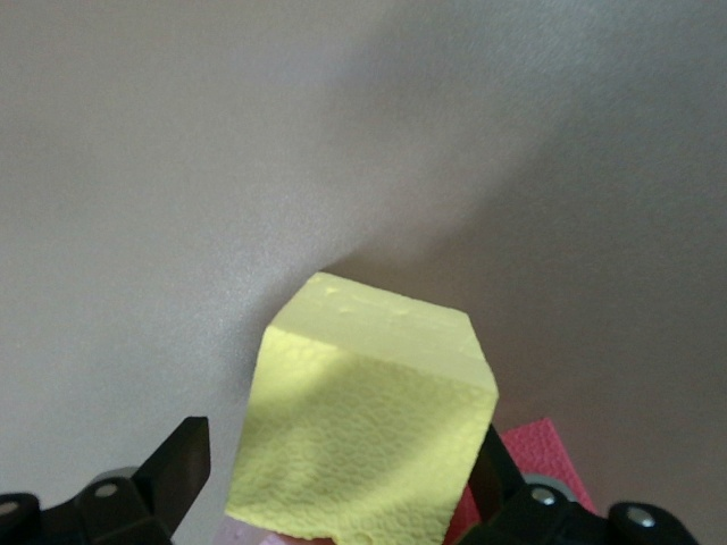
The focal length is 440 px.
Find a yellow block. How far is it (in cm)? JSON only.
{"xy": [364, 425], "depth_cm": 11.1}
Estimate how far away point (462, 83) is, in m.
0.150
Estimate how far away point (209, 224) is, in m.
0.169
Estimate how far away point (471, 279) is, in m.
0.163
